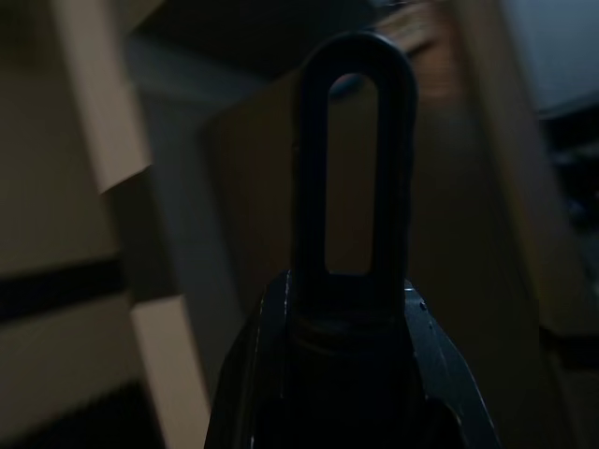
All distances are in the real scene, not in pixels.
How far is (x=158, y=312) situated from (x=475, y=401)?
2.513 feet

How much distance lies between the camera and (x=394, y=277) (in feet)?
0.242

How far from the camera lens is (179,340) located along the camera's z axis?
0.707 metres

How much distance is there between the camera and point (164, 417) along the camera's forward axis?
2.549 feet

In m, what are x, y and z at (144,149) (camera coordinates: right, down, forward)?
(-0.320, -0.144, 0.769)

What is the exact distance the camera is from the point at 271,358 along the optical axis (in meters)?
0.071

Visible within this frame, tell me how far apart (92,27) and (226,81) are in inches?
12.53

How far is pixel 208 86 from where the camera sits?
0.919 metres

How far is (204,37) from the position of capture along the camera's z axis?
0.882m

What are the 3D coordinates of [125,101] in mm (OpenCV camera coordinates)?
(-374, -251, 803)

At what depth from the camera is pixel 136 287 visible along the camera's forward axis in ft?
2.612

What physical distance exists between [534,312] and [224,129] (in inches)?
26.36

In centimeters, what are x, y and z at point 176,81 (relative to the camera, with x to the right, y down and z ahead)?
(-28.9, -31.7, 86.9)

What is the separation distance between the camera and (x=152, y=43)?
855 mm

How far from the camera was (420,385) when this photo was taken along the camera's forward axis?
0.218ft

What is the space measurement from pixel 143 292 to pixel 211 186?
261mm
